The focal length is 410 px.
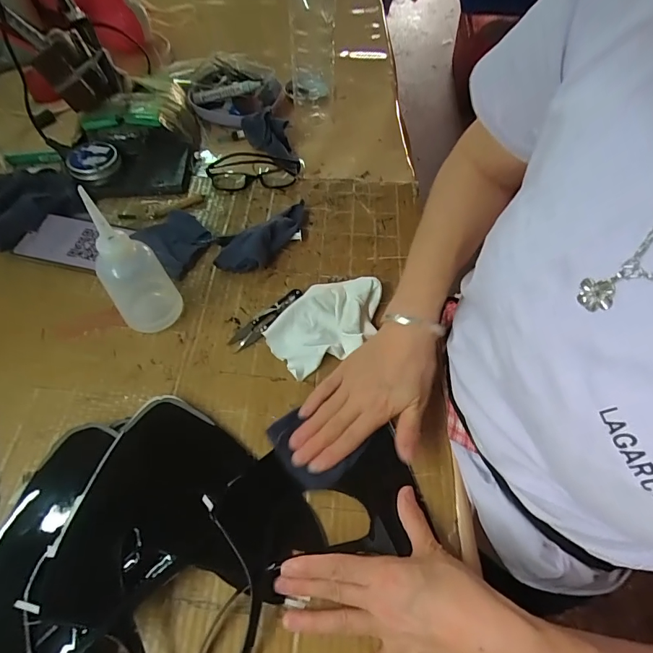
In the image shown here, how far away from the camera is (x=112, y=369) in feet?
1.44

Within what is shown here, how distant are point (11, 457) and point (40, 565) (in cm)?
12.4

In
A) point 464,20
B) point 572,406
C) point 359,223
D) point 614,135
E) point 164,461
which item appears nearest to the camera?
point 614,135

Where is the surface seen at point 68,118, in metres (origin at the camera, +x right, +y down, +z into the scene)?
(-0.427, -0.343, 0.673)

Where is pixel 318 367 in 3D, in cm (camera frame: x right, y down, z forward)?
(-0.9, 4.4, 44.0)

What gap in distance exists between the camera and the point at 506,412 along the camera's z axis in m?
0.29

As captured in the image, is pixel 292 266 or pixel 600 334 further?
pixel 292 266

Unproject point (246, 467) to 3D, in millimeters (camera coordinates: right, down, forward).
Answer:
(-74, 131, 379)

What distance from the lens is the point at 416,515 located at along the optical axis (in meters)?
0.35

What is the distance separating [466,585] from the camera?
0.29 meters

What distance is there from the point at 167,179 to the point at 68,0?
0.787 ft

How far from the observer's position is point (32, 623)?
0.957 ft

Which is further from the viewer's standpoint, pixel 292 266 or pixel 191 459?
pixel 292 266

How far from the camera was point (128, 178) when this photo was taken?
0.57 m

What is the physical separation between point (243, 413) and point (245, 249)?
7.99 inches

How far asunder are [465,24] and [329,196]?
218.1 centimetres

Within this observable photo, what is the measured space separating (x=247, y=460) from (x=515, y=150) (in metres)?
0.36

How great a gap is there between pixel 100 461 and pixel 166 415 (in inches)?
2.57

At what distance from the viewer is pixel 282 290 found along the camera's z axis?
497mm

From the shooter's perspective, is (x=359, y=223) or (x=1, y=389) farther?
(x=359, y=223)

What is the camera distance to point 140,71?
0.71 m

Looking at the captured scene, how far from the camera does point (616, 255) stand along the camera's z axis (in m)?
0.19

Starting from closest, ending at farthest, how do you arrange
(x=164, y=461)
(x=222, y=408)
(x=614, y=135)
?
(x=614, y=135) → (x=164, y=461) → (x=222, y=408)
